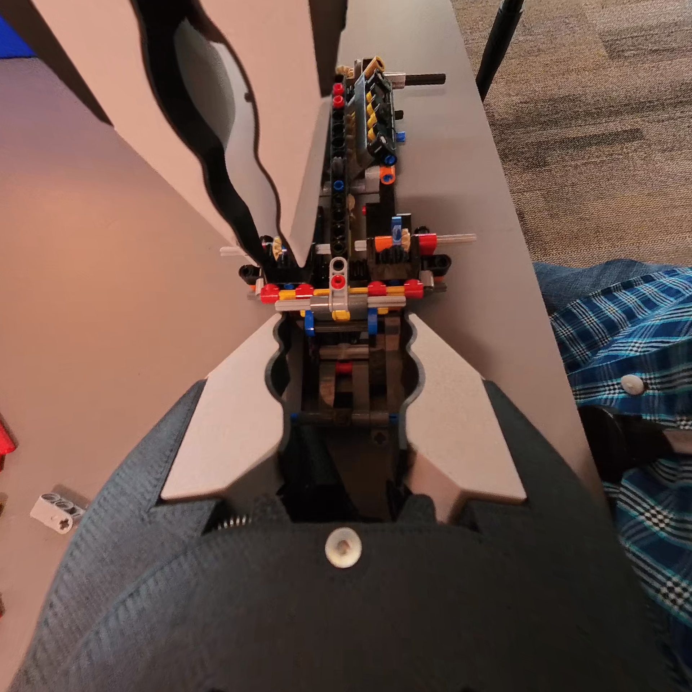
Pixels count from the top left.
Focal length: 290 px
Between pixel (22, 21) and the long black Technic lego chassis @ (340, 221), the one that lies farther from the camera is the long black Technic lego chassis @ (340, 221).
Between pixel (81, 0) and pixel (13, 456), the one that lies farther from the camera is pixel (13, 456).
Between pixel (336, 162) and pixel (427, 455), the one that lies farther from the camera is pixel (336, 162).
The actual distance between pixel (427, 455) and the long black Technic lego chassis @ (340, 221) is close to 4 in.
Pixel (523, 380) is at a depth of 6 in.
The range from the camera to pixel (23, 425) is 6 in.
